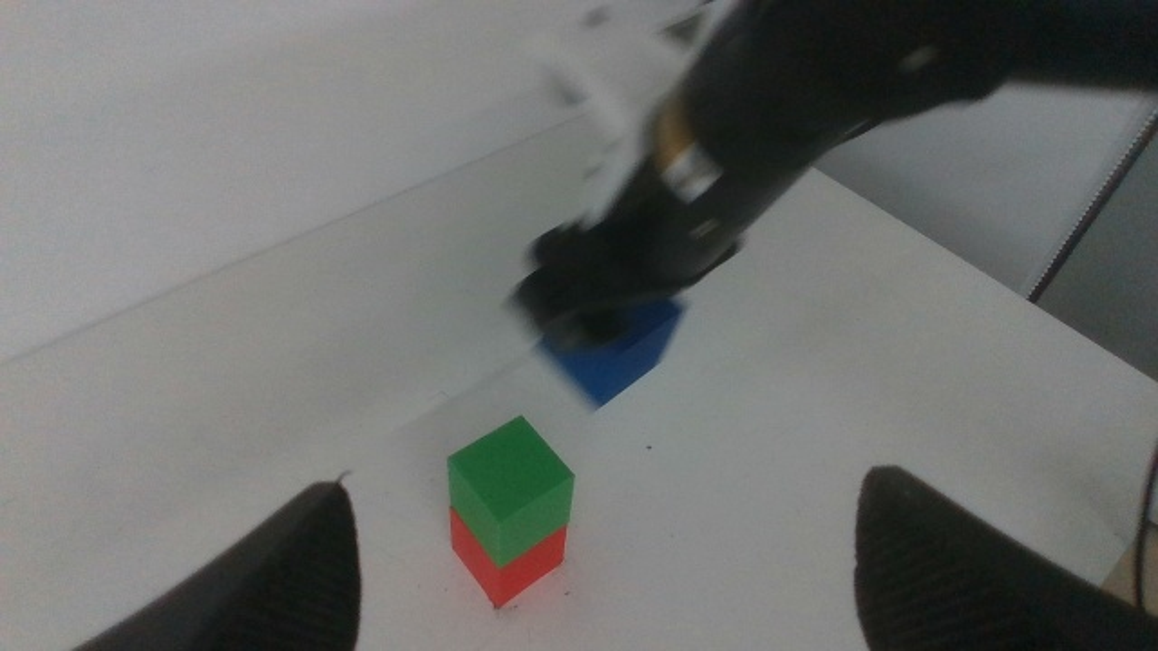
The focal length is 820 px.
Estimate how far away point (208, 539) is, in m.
0.52
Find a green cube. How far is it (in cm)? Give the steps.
Position in the image: (512, 480)
Edge pixels: (477, 441), (546, 536)
Span in the image = sqrt((546 - 477)**2 + (536 - 441)**2) = 117 px
Real span ~ 6.7 cm
Distance from the camera = focal length * real span / span in the image = 820 * 6.7 / 117 = 47.0 cm
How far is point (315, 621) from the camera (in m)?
0.10
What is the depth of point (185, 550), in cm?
51.1
